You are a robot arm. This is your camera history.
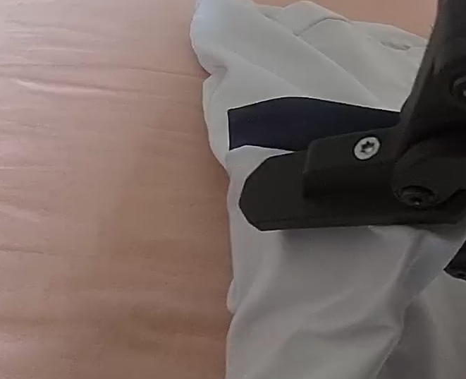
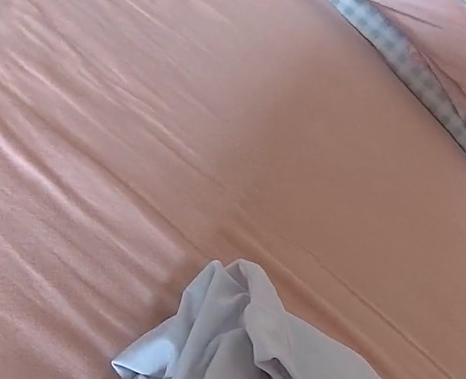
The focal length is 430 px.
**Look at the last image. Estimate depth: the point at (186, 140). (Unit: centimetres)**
30.0 centimetres

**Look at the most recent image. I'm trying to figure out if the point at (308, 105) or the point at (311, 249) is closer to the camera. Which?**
the point at (311, 249)

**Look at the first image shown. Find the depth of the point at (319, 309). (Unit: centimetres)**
9.0 centimetres

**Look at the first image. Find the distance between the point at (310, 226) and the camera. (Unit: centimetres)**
9.3 centimetres

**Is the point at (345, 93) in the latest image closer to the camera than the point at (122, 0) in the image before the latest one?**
no

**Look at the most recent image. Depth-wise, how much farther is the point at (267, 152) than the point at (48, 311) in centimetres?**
16.2 centimetres

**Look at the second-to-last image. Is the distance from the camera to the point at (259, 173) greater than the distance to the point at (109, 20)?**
no

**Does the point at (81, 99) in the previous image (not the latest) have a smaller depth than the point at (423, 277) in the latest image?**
yes

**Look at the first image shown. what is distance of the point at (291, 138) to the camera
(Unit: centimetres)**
12.3 centimetres

